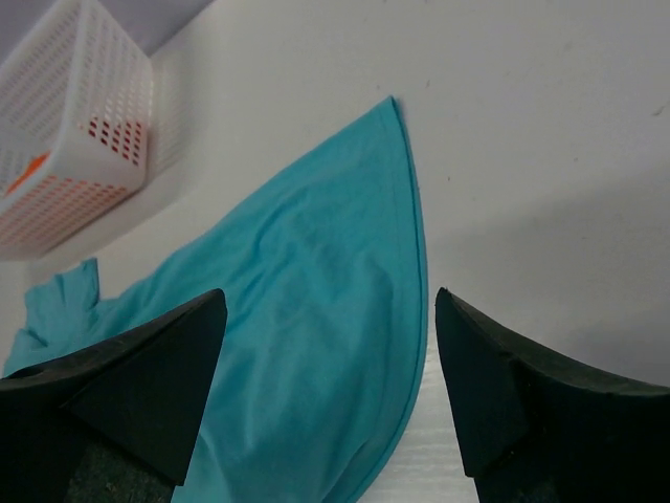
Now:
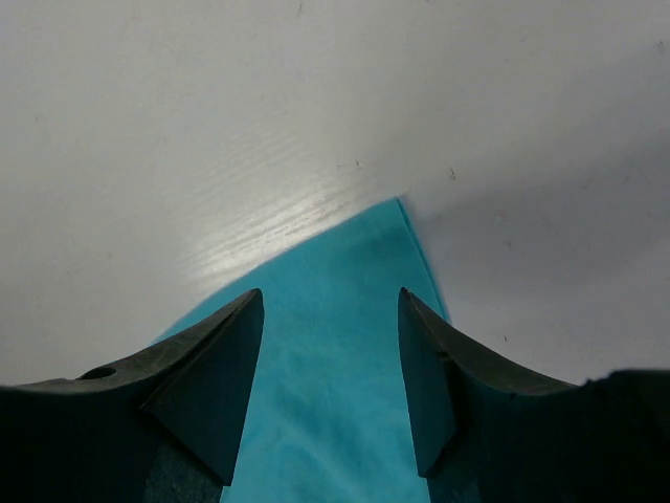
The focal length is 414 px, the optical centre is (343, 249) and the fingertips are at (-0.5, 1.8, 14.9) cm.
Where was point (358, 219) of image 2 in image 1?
[360, 120]
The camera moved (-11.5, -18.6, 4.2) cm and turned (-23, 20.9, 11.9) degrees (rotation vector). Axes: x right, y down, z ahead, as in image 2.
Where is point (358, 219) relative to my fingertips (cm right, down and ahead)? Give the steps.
Match in image 1: (360, 120)
Lens distortion: small
Without the rotation = (360, 120) rotated by (23, -20.9, -11.9) degrees = (127, -106)
Disparity in y = -106 − 219 = -325 px
Pixels from centre = -106 − 249 = -355 px
Depth = (focal length × move down − pixels from centre × move ahead) / disparity = (414 × (-18.6) − (-355) × 4.2) / (-325) = (-7700.4 − (-1491)) / (-325) = -6209.4 / (-325) = 19.1 cm
Right of the camera = (x − centre x) × depth / focal length = (358 − 343) × 19.1 / 414 = 0.7 cm
Down from the camera = (y − centre y) × depth / focal length = (219 − 249) × 19.1 / 414 = -1.4 cm
Offset = (right, down, depth) − fingertips = (0.7, -1.4, 19.1) − (-0.5, 1.8, 14.9) = (1.2, -3.2, 4.2) cm
Would the fingertips close on that exact spot? no
